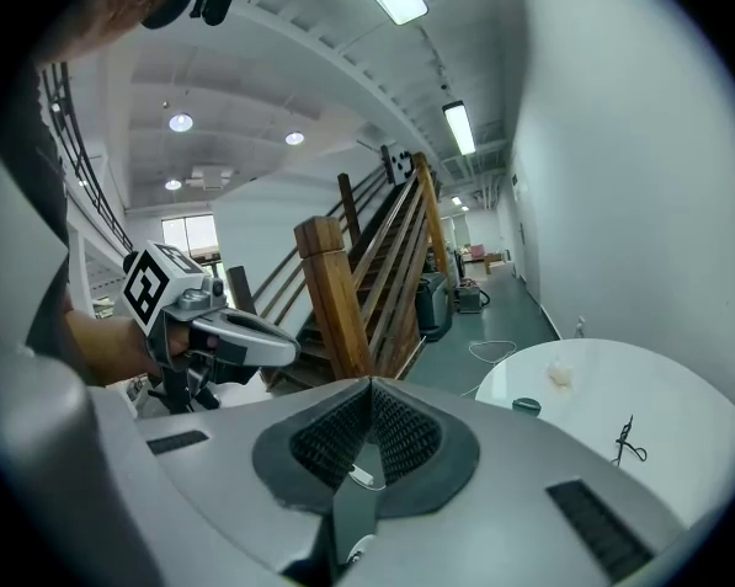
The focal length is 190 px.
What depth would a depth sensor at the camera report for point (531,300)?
~2.22 metres

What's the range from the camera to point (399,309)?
~1.59 metres

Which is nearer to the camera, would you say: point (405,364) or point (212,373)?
point (212,373)

